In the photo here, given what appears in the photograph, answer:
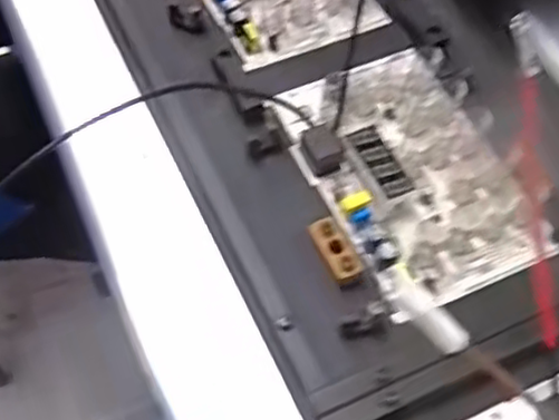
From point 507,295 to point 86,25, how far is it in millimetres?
844

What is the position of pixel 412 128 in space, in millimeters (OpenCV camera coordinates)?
(68, -42, 388)

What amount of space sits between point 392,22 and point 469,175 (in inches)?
4.35

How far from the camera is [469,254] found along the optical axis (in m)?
0.35

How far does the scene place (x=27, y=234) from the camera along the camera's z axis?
717 millimetres

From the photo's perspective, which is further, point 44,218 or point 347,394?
point 44,218

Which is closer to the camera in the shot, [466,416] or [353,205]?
[466,416]

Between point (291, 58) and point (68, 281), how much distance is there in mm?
851

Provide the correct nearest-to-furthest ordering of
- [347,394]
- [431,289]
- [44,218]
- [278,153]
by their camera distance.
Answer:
[347,394] → [431,289] → [278,153] → [44,218]

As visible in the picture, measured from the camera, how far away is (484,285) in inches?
13.65

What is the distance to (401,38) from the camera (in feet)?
1.38

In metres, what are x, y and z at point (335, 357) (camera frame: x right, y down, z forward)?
(0.024, 0.063, 0.328)

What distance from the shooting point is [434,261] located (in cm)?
34.8

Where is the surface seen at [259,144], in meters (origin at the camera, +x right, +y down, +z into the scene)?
(-0.010, -0.032, 0.368)

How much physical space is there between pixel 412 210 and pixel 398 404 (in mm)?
97

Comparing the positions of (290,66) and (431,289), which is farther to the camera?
(290,66)

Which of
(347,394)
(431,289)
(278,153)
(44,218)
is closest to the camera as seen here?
(347,394)

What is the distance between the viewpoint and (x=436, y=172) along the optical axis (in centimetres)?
37.5

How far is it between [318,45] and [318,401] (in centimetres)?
20.5

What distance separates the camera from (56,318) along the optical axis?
1.15 m

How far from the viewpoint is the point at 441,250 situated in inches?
13.80

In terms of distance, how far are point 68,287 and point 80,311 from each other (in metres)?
0.04

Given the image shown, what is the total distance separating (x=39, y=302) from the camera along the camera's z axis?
3.751 feet
